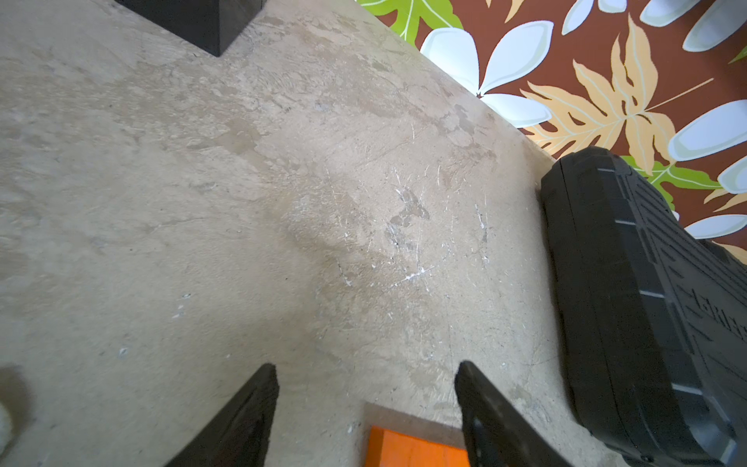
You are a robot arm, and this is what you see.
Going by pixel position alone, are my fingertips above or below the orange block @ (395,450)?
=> above
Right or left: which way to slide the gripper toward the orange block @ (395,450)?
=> right
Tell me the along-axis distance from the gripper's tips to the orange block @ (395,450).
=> roughly 0.6 centimeters
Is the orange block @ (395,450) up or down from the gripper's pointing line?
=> down
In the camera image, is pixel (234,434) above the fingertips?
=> no
